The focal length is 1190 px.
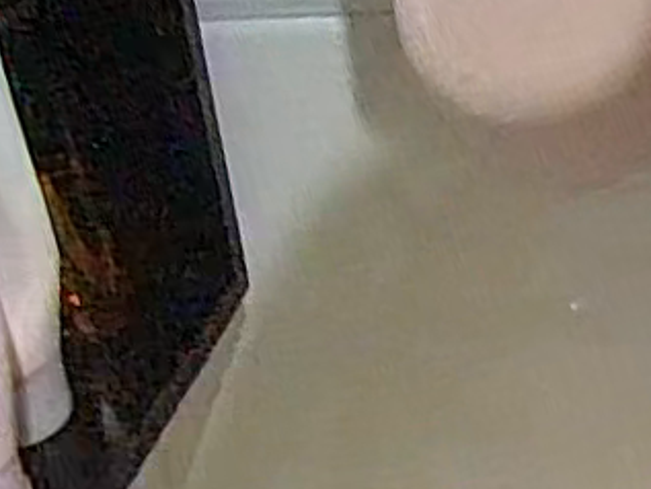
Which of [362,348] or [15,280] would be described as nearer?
[15,280]

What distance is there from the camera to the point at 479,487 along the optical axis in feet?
1.741

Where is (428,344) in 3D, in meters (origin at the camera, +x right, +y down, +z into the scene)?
(0.043, 0.042, 0.498)

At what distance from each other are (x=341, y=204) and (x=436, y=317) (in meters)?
0.062

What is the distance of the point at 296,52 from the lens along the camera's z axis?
0.446m

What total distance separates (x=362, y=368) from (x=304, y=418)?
4.0 centimetres

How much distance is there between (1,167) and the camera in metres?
0.354

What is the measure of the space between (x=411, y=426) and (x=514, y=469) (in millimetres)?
49

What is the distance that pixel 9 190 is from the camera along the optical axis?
13.99 inches

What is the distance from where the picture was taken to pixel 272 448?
0.551 metres

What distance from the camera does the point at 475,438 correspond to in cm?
51.7

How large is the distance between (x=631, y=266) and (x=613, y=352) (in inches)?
1.79

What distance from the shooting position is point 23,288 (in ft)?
1.201

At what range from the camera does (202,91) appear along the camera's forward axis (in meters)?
0.460

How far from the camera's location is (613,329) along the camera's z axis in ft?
1.507

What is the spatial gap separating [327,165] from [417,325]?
80 millimetres

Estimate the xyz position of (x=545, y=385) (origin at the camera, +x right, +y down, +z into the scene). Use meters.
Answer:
(0.091, 0.058, 0.488)

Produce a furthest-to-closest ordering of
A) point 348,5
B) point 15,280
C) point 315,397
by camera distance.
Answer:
point 315,397, point 348,5, point 15,280

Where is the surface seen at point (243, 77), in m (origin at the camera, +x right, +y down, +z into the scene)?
(-0.031, -0.064, 0.460)

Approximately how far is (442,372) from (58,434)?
0.586 feet

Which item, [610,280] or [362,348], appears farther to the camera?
[362,348]

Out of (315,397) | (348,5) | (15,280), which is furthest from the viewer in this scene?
(315,397)

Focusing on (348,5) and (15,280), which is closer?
(15,280)
